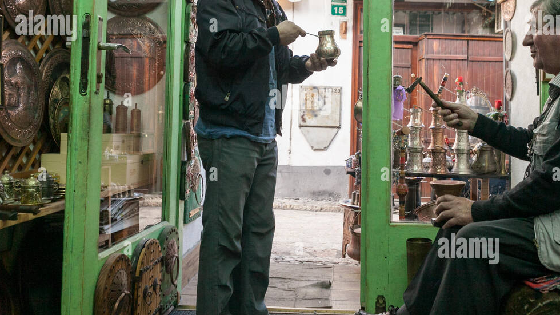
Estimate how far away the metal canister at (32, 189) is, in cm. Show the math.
Edge pixels: (31, 174), (31, 205)
Physical size ~ 11.0 cm
Size in the image = 205 - 174 = 31 px
Focal length ~ 500 px
Depth = focal length * physical size / size in the image = 500 * 11.0 / 31 = 177.4 cm
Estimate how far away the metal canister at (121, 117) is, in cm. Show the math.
Edge pixels: (122, 102), (118, 133)
Physical size ~ 13.1 cm
Size in the image = sqrt((122 - 118)**2 + (133 - 102)**2) = 31 px
Depth = focal length * physical size / size in the image = 500 * 13.1 / 31 = 211.3 cm
